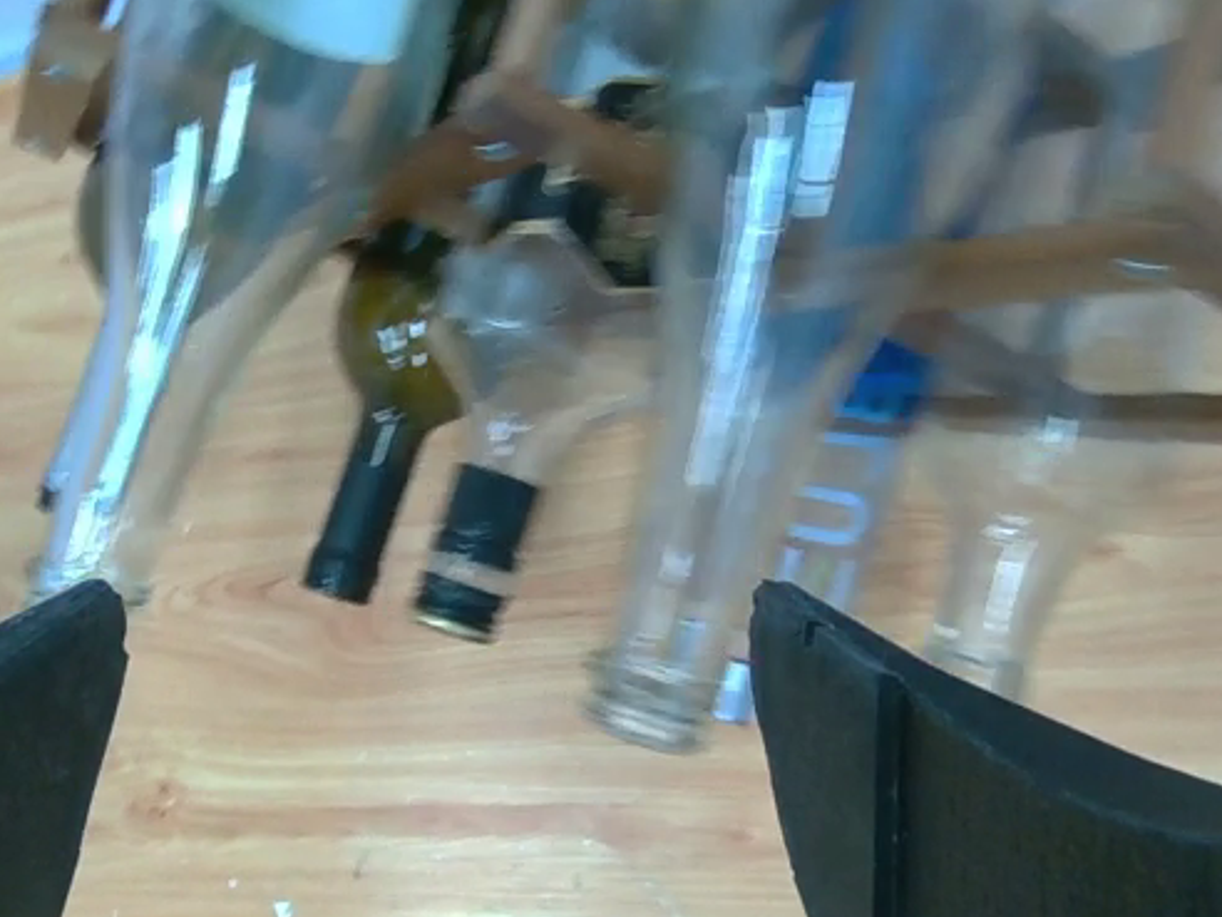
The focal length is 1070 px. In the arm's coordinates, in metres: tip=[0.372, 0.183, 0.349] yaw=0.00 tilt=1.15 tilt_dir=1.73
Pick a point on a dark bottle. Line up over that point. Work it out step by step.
Dark bottle: at (388, 299)
Where the gripper would land: (601, 661)
Gap right in the picture ≈ -0.108 m
Gap up in the picture ≈ 0.152 m
Picture right, in the arm's axes = (cos(yaw), sin(yaw)) = (cos(0.00), sin(0.00)) = (1.000, 0.000)
Picture up, in the arm's axes = (-sin(yaw), cos(yaw)) = (0.000, 1.000)
Move = gap right × picture right + gap up × picture up = -0.108 × (1.000, 0.000) + 0.152 × (0.000, 1.000) = (-0.108, 0.152) m
New position = tip + move = (0.372, 0.183) + (-0.108, 0.152) = (0.264, 0.335) m
Distance to move = √((-0.108)² + 0.152²) = 0.186 m
Already lined up (within 0.02 m)? 0.186 ≥ 0.02, so no
